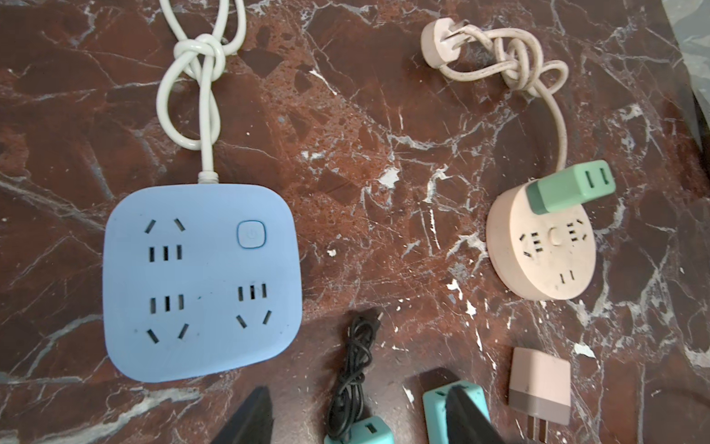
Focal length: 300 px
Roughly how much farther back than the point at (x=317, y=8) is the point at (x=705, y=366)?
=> 0.067 m
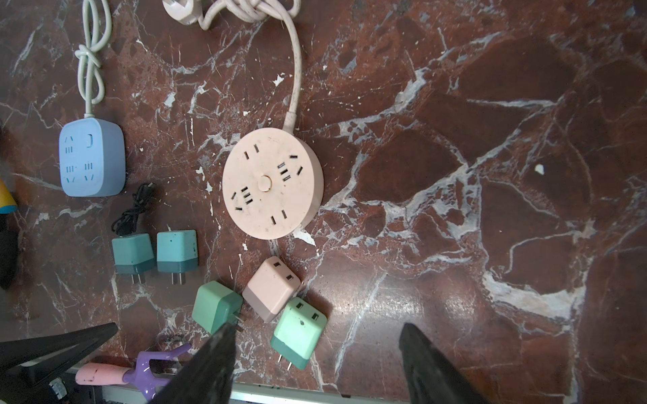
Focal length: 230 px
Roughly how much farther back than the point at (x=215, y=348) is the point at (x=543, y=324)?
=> 0.096 m
